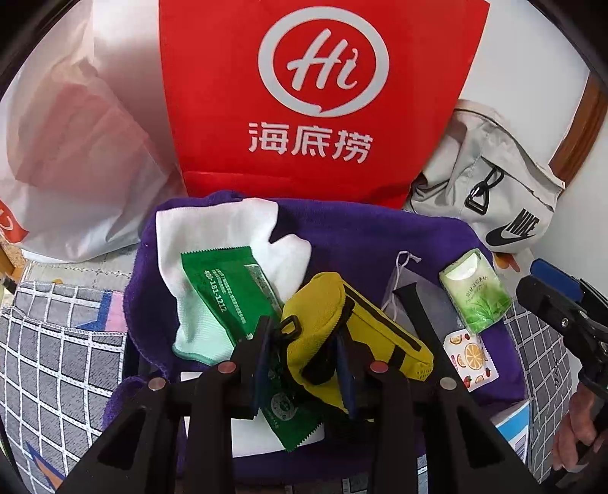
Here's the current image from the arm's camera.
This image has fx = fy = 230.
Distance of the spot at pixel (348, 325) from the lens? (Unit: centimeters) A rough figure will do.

13

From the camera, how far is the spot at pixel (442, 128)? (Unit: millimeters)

147

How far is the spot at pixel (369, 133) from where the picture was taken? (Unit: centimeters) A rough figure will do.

16

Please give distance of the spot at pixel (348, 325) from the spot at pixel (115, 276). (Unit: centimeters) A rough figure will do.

21

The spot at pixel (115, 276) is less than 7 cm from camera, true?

No

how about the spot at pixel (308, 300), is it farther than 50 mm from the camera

Yes

